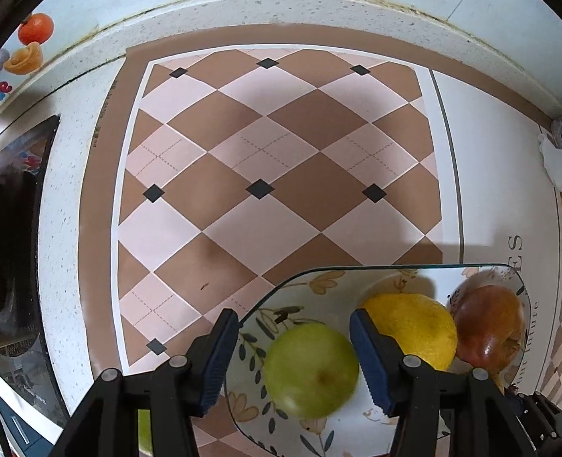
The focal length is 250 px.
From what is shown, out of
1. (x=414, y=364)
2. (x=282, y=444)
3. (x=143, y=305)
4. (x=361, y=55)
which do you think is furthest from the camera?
(x=361, y=55)

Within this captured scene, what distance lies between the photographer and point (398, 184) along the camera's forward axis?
0.172m

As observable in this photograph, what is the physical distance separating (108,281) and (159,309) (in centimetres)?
5.5

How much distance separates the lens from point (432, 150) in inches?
6.90

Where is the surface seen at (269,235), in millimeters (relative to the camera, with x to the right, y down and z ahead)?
(-8, 5, 168)

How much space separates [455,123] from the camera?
178 mm

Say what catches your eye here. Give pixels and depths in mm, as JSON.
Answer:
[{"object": "floral plate", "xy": [322, 285], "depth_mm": 144}, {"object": "red apple", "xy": [490, 329], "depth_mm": 102}, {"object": "lemon", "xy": [414, 329], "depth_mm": 104}, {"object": "green apple", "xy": [312, 371], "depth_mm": 99}]

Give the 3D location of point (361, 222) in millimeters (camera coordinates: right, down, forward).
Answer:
(58, -5, 169)

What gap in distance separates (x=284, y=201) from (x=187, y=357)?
123 mm

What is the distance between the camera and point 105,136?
17.8 centimetres

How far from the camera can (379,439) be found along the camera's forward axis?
0.434 ft

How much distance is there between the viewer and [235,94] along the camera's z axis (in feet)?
0.590

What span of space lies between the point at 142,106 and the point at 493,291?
0.321 meters

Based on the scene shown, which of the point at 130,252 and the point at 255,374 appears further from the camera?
the point at 130,252

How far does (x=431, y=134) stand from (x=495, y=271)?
0.129 metres

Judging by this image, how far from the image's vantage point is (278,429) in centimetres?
13.7

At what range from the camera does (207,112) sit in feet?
0.585

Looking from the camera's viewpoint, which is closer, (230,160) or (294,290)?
(294,290)
